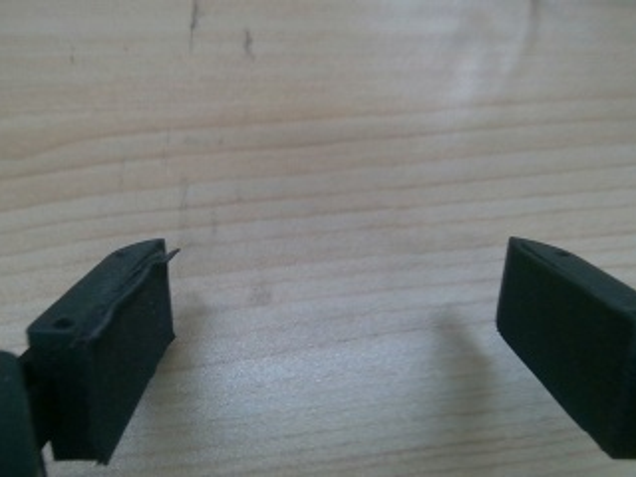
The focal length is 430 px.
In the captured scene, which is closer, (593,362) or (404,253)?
(593,362)

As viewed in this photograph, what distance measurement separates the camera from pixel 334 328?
0.11 metres

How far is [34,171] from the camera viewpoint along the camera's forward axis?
0.422 feet

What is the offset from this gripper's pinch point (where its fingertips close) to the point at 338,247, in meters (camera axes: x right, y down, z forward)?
(0.004, -0.005, 0.011)

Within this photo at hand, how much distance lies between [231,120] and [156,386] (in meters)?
0.09

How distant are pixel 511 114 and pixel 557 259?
0.09m

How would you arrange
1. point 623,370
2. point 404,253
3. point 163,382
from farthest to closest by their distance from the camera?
point 404,253 → point 163,382 → point 623,370

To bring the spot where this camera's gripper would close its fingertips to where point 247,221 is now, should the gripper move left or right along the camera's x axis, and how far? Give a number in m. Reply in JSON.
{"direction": "left", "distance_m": 0.023}

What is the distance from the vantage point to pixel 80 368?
59 millimetres

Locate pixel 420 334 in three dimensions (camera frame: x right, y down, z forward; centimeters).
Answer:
(2.7, 2.5, 11.5)

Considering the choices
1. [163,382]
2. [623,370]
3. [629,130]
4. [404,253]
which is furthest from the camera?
[629,130]

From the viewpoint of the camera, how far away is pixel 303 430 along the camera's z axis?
0.334ft

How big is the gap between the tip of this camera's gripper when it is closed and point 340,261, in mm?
10

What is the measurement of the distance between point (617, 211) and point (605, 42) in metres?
0.08

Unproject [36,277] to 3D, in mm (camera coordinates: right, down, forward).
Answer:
(-77, 11, 113)

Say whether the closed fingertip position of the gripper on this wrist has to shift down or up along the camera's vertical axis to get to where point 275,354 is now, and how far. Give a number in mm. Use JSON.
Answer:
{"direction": "down", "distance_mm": 22}

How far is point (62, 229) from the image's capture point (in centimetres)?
12.0

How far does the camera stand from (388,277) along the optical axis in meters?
0.12

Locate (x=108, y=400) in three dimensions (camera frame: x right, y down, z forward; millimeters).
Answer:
(-32, 25, 64)

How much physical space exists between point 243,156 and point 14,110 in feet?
0.27

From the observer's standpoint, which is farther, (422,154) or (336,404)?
(422,154)

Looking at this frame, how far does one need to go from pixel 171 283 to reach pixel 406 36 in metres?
0.13

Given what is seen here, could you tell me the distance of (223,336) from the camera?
4.35 inches

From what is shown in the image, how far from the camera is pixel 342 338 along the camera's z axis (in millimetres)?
113

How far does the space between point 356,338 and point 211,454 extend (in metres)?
0.04

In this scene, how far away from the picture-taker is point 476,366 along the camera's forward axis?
113mm

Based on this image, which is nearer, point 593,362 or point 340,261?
point 593,362
